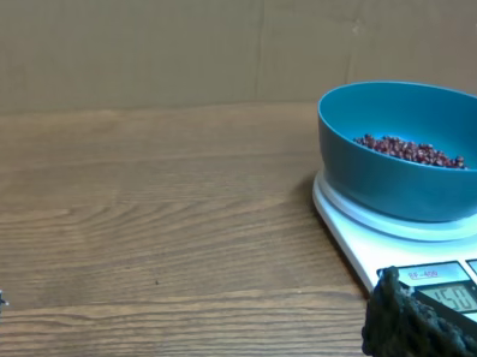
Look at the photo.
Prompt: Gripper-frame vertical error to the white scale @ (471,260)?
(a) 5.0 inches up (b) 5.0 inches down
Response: b

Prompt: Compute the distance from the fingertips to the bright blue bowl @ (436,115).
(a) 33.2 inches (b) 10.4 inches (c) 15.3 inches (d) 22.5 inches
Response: c

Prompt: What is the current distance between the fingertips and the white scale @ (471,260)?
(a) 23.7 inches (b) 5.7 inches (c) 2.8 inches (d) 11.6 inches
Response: d

